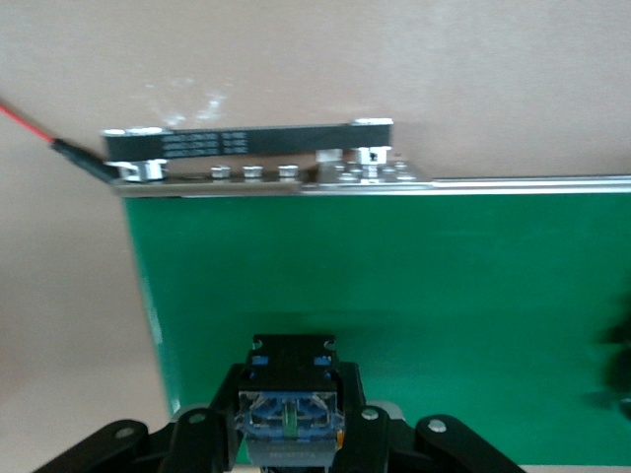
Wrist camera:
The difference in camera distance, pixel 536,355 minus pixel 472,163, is -3.8 cm.
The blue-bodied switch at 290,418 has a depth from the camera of 12.8 cm.
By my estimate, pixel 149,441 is 10.9 cm from the camera.
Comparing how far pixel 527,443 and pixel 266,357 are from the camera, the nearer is pixel 266,357.
